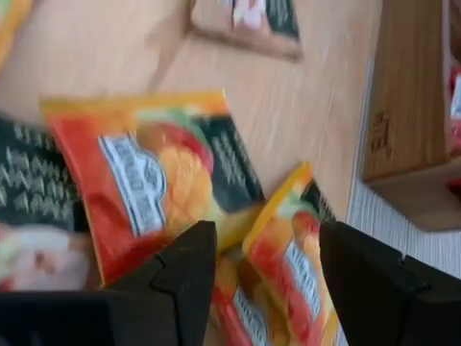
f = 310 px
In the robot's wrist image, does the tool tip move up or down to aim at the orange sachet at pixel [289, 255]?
down
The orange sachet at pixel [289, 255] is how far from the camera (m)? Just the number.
0.130
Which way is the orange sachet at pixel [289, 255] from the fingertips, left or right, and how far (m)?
right 0.011
